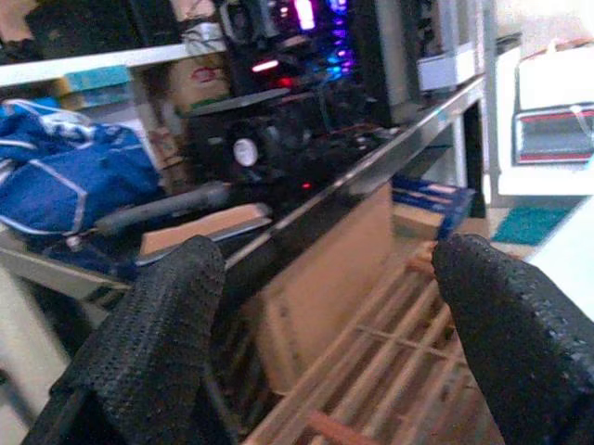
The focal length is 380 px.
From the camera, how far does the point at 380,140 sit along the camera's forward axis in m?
0.74

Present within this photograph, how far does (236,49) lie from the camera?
931 millimetres

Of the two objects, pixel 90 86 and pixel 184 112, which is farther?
pixel 184 112

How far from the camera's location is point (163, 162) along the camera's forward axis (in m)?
1.04

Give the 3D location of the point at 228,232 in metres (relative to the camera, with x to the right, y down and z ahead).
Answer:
(-0.085, 0.013, 0.461)

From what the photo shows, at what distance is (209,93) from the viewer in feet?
3.43

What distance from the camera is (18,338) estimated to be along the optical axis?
89.7cm

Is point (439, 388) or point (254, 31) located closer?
point (439, 388)

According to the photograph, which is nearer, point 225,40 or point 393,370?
point 393,370

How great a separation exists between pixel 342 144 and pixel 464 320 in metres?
0.70

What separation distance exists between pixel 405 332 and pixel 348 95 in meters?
0.49

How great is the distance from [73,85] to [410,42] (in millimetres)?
718

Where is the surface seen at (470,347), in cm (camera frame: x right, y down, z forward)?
(4.0, 2.9, 8.7)

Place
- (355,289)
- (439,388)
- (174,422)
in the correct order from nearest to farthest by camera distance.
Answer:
(174,422), (439,388), (355,289)

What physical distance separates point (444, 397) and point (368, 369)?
0.10 m

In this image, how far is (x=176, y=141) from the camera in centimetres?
106.4

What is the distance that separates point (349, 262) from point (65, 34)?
79.4 centimetres

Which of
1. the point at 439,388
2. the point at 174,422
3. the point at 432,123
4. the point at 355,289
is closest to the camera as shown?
the point at 174,422

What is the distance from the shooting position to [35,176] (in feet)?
2.11

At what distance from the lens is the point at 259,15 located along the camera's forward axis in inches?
37.14

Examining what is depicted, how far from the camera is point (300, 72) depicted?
89.7 cm

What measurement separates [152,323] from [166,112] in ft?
3.64

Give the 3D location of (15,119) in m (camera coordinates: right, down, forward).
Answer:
(-0.515, -0.187, 0.686)
